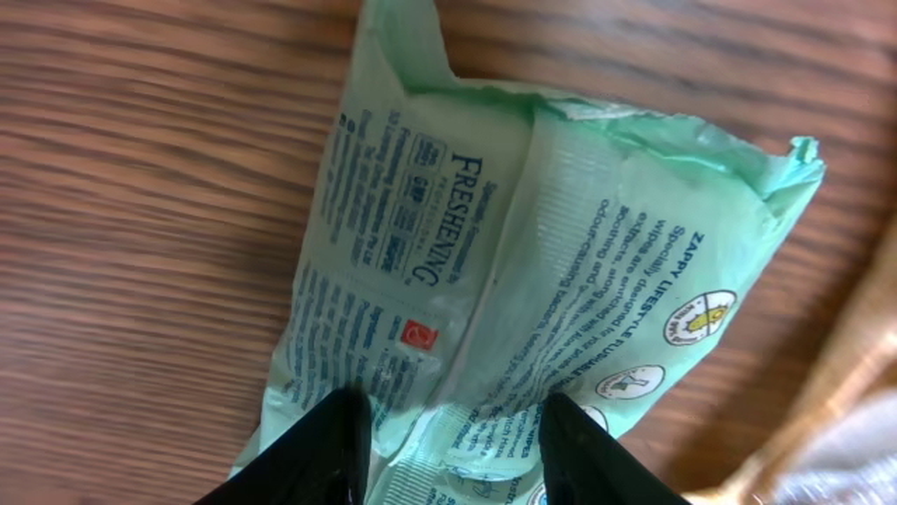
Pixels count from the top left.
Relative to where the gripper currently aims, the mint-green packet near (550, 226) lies 0.018 meters to the right and 0.042 meters up.
